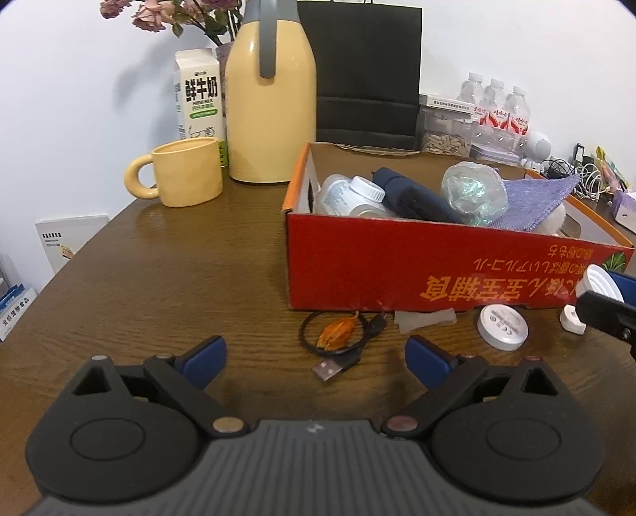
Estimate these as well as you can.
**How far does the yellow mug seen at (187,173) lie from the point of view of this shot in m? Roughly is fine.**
0.34 m

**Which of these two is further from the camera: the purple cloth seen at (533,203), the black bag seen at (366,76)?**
the black bag

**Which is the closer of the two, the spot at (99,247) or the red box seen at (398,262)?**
the red box seen at (398,262)

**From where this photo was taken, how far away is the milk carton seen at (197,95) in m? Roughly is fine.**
0.42 m

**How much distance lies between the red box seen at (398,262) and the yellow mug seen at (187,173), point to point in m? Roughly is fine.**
0.29 m

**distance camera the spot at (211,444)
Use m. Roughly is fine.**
0.05 m

